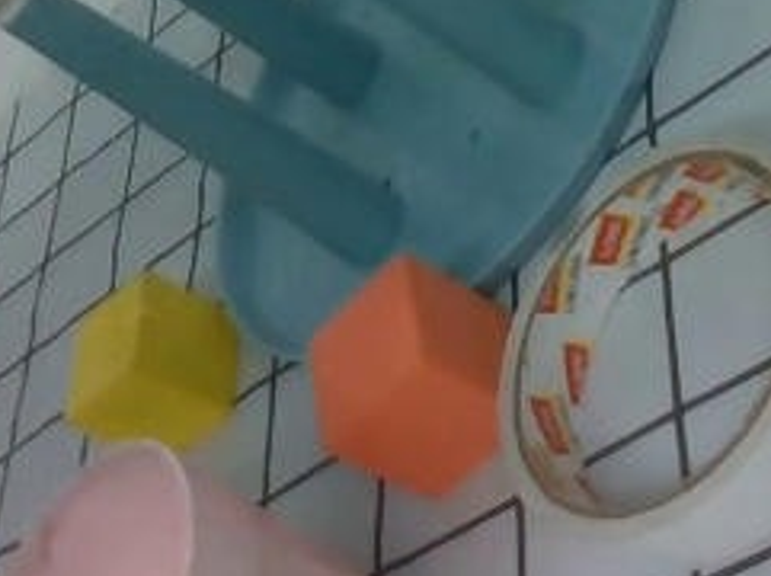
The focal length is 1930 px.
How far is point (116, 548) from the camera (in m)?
0.390
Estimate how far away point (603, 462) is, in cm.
38.4
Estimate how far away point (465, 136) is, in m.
0.473
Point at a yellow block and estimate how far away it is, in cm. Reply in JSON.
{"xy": [155, 350], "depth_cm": 49.5}
